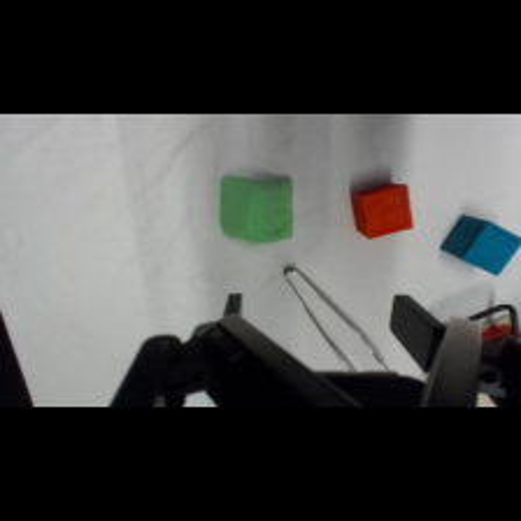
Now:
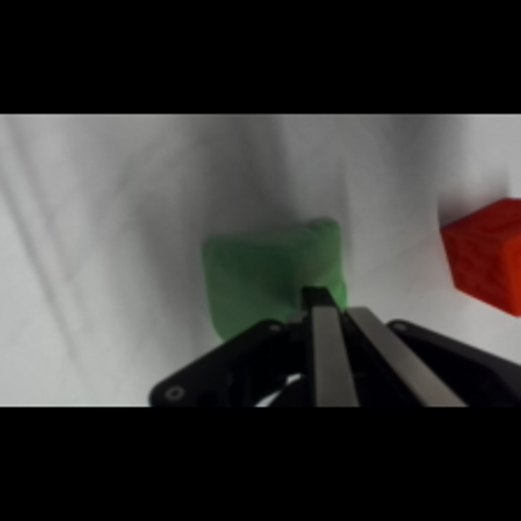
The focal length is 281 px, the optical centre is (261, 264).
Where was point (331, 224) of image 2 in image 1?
[288, 180]
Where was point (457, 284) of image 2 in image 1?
[355, 228]
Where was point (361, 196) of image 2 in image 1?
[307, 168]
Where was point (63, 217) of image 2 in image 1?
[155, 152]
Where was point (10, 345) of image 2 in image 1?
[116, 214]
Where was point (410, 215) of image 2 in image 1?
[333, 183]
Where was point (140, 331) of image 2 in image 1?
[180, 220]
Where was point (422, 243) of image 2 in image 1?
[338, 200]
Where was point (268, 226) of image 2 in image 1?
[255, 175]
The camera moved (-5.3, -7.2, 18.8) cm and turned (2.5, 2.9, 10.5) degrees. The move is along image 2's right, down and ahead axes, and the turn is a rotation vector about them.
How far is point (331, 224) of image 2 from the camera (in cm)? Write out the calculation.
Same point in image 1: (288, 180)
Lens distortion: small
Without the rotation = (288, 180) rotated by (-2.5, -2.9, -10.5) degrees = (259, 191)
Disparity in x = 259 - 331 = -72 px
Pixels from centre = 259 - 261 = -2 px
Depth = (focal length * move right - pixels from centre * move ahead) / disparity = (281 * (-5.3) - (-2) * 18.8) / (-72) = (-1489.3 - (-37.6)) / (-72) = -1451.7 / (-72) = 20.2 cm
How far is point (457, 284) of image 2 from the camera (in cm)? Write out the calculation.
Same point in image 1: (355, 228)
Lens distortion: small
Without the rotation = (355, 228) rotated by (-2.5, -2.9, -10.5) degrees = (332, 226)
Disparity in x = 332 - 457 = -125 px
Pixels from centre = 332 - 261 = 71 px
Depth = (focal length * move right - pixels from centre * move ahead) / disparity = (281 * (-5.3) - 71 * 18.8) / (-125) = (-1489.3 - 1334.8) / (-125) = -2824.1 / (-125) = 22.6 cm
